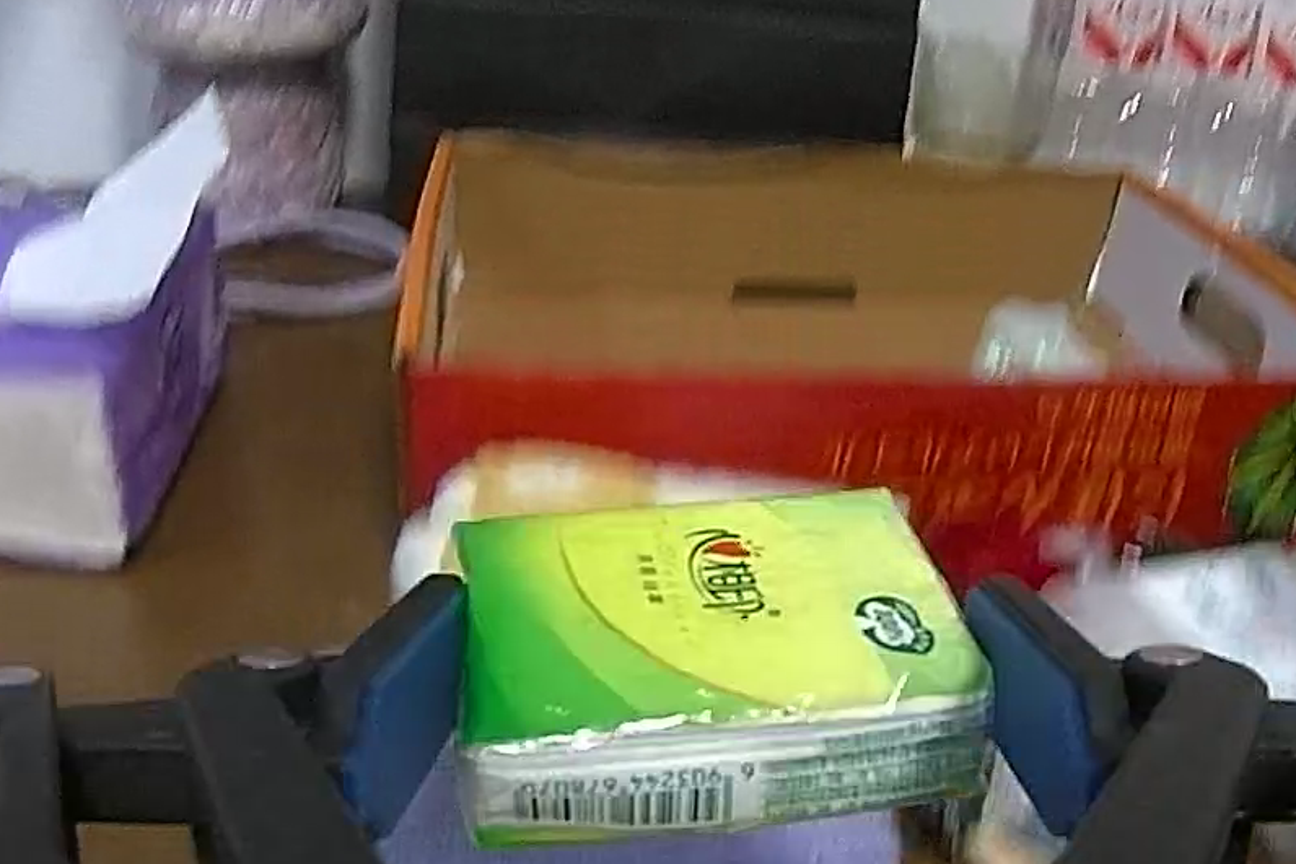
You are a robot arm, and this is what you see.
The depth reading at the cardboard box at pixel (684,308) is 54 cm.
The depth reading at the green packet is 13 cm.
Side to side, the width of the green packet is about 6 cm.
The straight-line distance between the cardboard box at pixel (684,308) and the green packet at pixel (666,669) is 41 cm.
